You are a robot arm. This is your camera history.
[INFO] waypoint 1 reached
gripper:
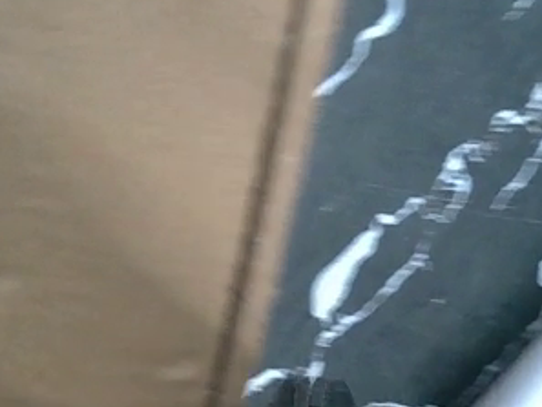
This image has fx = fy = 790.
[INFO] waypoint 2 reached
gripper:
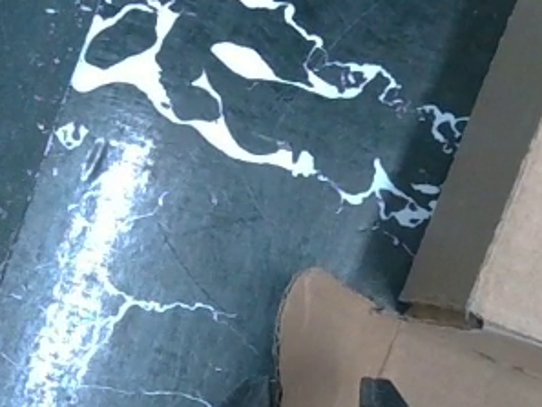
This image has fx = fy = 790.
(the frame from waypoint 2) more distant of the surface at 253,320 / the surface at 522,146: surface at 253,320
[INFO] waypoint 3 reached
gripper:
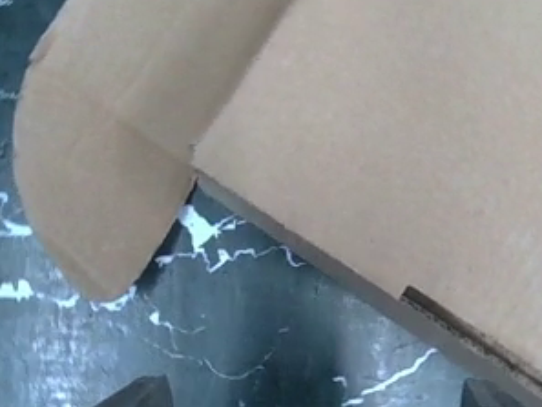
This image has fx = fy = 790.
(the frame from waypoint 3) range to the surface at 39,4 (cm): 25.8
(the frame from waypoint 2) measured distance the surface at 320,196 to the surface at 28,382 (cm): 8.0
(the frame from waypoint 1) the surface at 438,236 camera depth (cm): 20.6
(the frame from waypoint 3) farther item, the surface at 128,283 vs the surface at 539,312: surface at 128,283
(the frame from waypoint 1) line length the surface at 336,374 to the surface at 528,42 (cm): 9.8
